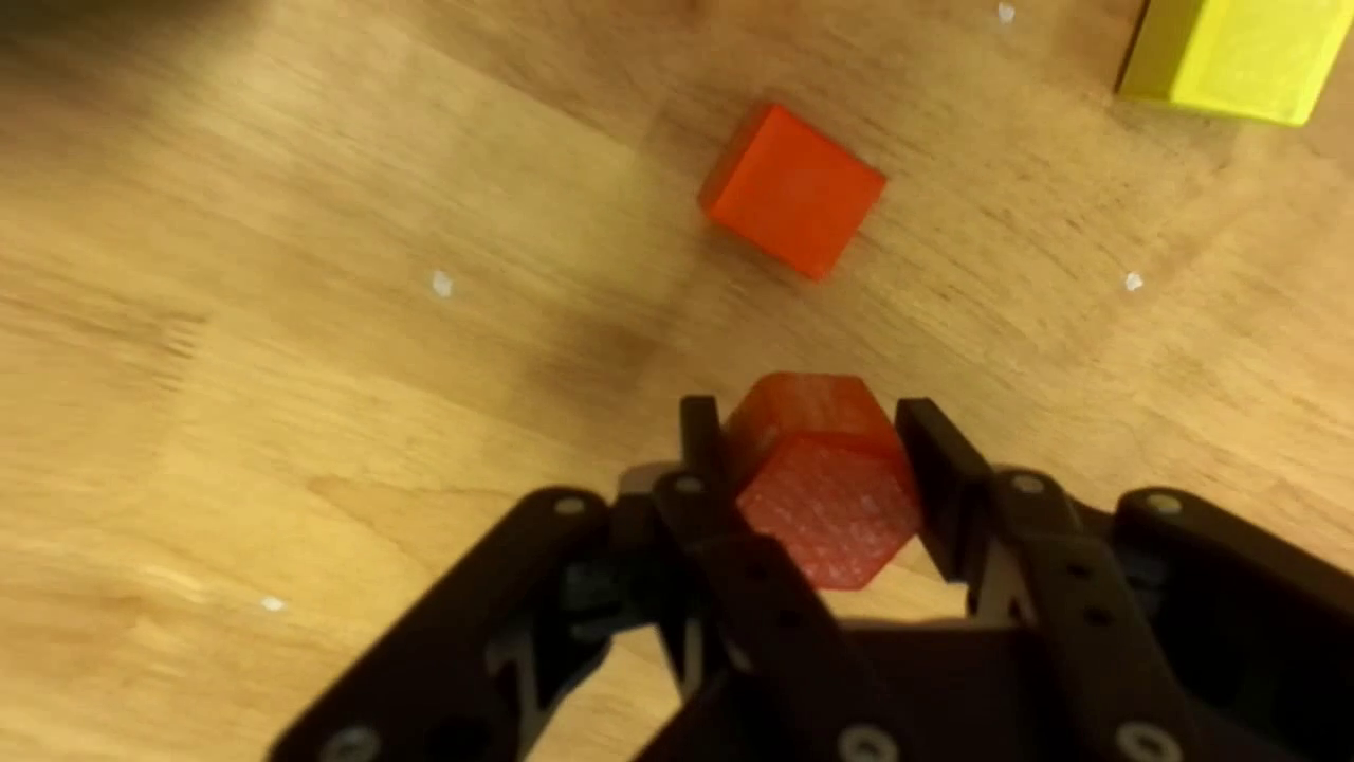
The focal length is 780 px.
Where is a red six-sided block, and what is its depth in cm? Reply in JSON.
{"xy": [831, 513], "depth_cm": 14.5}
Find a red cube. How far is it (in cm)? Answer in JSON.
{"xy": [799, 197], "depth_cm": 17.1}
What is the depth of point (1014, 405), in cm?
22.1
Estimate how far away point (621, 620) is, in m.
0.119
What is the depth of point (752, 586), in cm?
9.3
